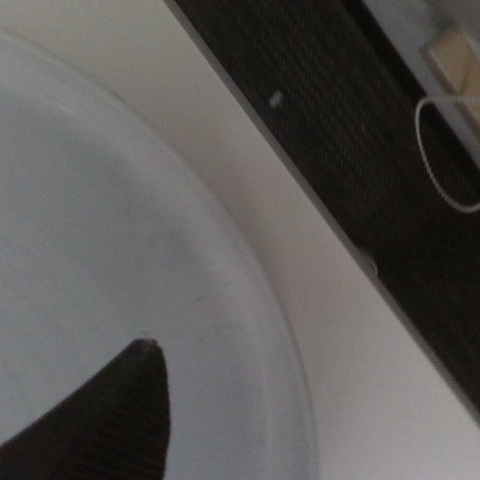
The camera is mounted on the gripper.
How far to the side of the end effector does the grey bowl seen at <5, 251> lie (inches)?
Left by 2.7 in.
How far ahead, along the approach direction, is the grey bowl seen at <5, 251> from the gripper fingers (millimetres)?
31 mm.
